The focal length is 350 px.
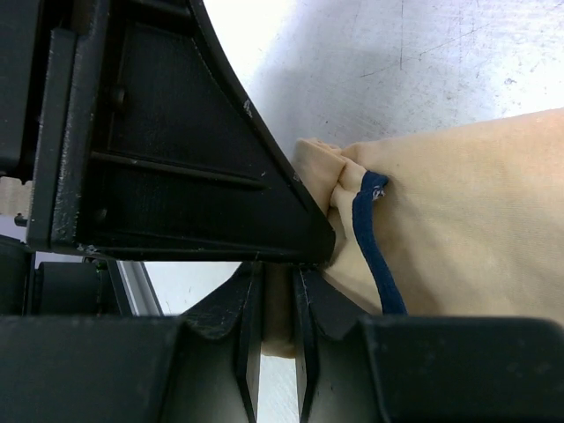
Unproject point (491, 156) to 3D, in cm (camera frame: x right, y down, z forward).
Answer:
(6.0, -1.5, 9.8)

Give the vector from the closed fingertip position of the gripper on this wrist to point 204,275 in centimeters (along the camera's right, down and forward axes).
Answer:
(-4.7, 2.4, 8.0)

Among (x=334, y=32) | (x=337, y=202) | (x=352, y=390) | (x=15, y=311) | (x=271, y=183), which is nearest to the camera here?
(x=352, y=390)

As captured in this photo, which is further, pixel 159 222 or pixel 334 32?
pixel 334 32

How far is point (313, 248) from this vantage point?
4.68 inches

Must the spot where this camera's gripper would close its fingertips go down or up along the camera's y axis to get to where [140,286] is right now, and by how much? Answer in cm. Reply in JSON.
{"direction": "down", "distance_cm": 5.2}

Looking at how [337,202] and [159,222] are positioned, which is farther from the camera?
[337,202]

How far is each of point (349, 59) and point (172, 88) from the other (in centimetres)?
9.2

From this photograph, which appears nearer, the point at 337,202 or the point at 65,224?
the point at 65,224

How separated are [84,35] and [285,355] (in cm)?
11.7

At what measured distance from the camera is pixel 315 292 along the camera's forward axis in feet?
0.315

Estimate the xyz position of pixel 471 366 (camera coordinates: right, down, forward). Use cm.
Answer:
(1.7, 1.4, 3.1)

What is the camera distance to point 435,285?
0.351ft

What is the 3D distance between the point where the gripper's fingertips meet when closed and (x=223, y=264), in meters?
0.073

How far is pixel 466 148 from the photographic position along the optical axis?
10.4cm

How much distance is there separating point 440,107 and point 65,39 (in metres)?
0.112

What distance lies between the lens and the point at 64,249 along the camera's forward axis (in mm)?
80

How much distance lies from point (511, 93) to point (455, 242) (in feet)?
0.157

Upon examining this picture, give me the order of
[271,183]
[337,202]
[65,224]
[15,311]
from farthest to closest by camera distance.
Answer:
[15,311], [337,202], [271,183], [65,224]

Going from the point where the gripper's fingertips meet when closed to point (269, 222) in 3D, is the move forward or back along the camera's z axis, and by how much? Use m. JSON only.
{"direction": "back", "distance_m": 0.039}

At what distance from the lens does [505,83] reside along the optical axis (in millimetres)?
105

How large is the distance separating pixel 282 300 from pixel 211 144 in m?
0.063

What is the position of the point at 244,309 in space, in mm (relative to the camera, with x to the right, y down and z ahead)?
(-9, 24, 83)

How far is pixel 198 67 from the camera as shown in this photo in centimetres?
9.5

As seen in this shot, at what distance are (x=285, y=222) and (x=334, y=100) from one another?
0.244ft

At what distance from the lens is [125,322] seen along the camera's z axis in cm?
3.3

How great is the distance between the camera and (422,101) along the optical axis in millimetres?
125
